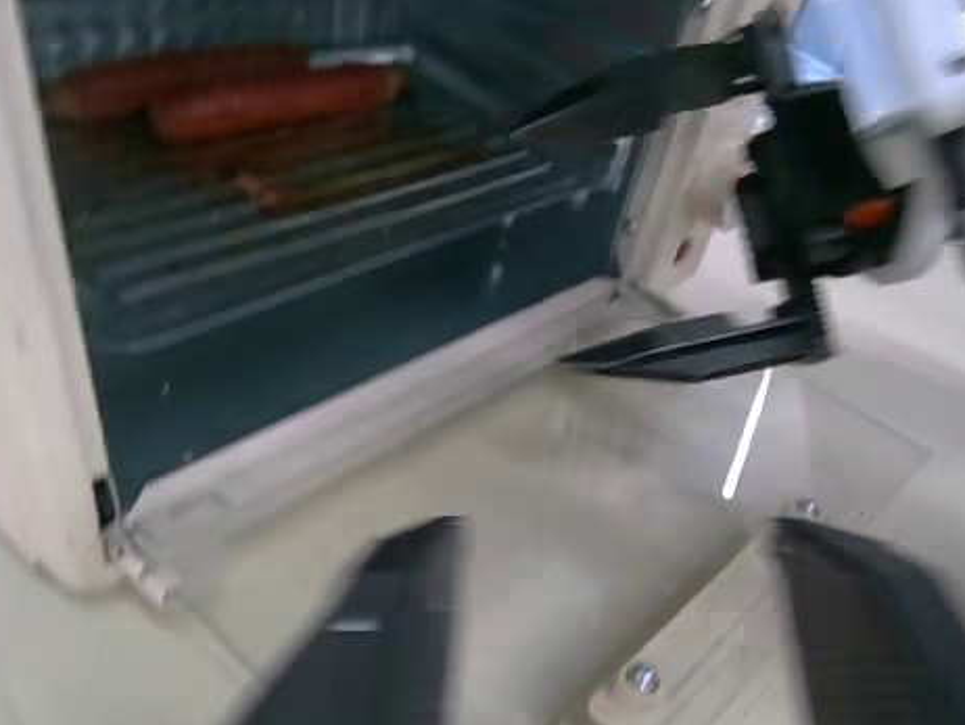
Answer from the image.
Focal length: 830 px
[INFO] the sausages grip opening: 2.1 centimeters.
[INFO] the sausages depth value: 32.1 centimeters.
